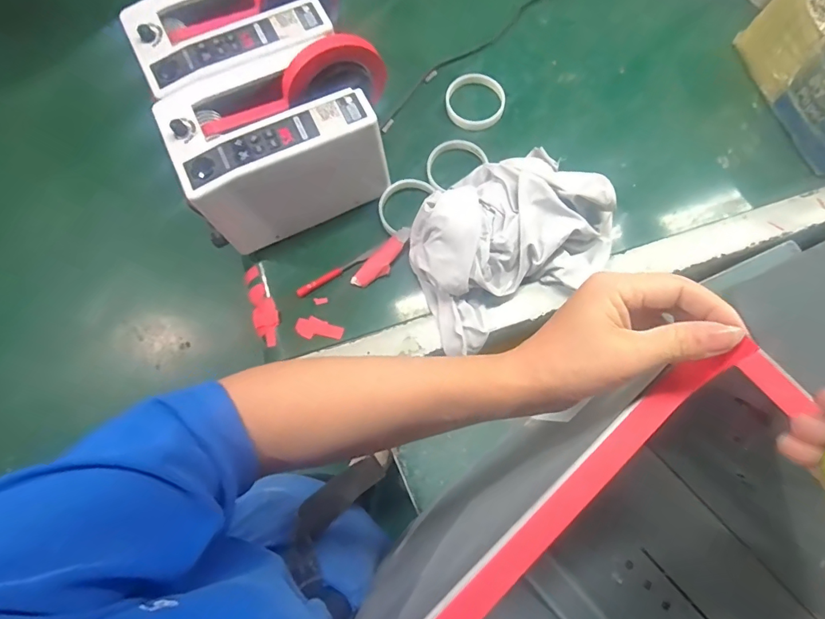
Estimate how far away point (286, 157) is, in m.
0.46
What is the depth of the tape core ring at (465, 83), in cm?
64.4
